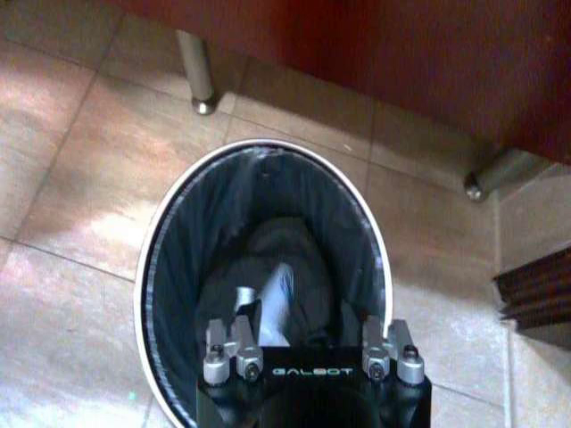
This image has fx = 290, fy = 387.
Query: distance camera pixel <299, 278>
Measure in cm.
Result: roughly 43.1 centimeters
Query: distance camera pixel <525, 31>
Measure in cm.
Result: roughly 32.2 centimeters
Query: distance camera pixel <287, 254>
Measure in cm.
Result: roughly 43.2 centimeters
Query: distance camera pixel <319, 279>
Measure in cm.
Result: roughly 42.8 centimeters
